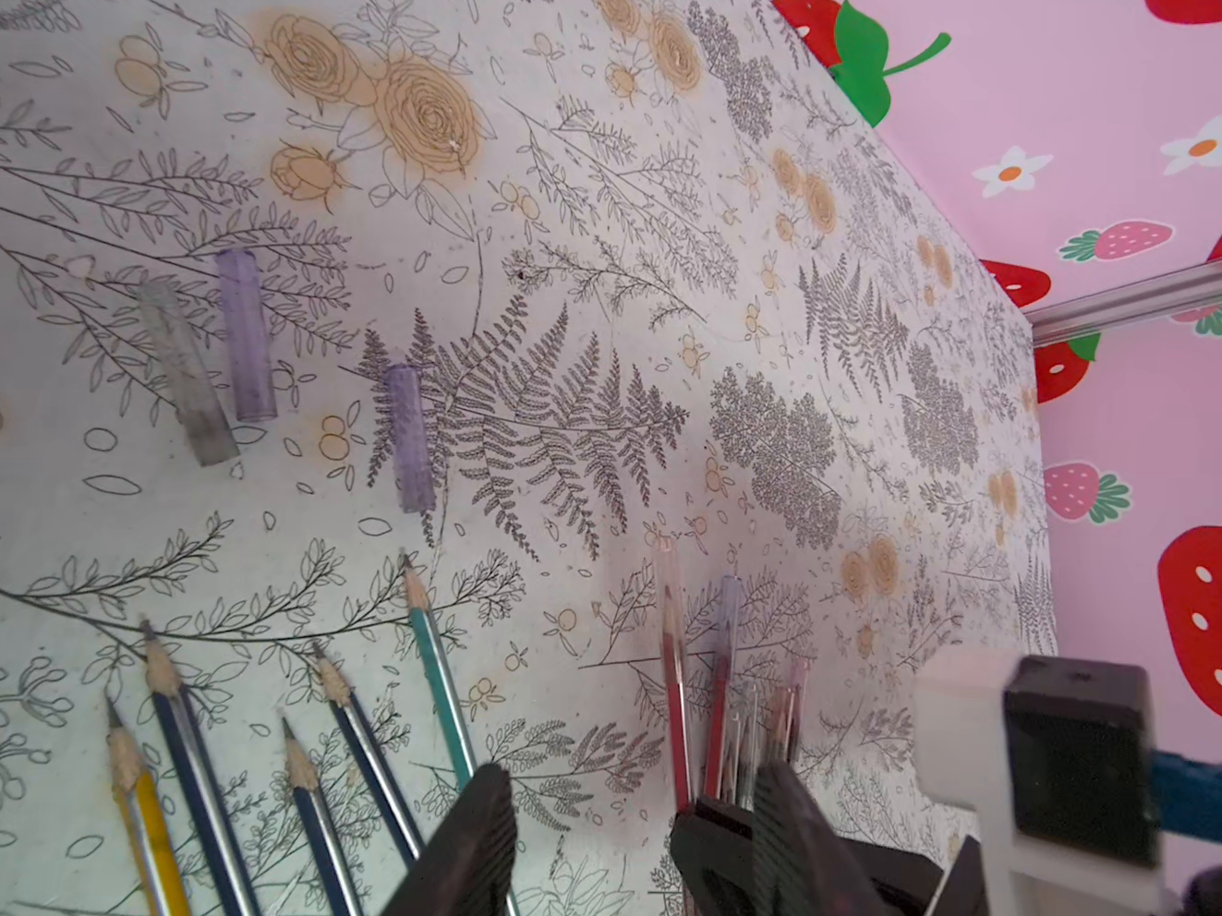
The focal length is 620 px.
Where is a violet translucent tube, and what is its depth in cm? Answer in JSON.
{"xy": [241, 283], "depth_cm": 17.3}
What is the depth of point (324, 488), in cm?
18.7
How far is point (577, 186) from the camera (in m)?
0.274
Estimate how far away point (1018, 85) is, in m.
0.489
